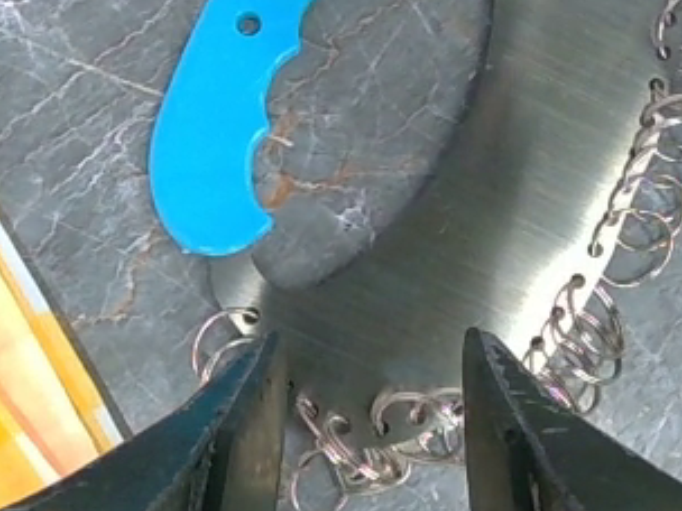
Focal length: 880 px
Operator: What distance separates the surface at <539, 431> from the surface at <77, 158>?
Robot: 15.7 cm
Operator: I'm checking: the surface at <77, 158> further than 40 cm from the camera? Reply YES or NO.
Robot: NO
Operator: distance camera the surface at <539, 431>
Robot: 10.3 cm
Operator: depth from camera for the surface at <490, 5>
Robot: 23.5 cm
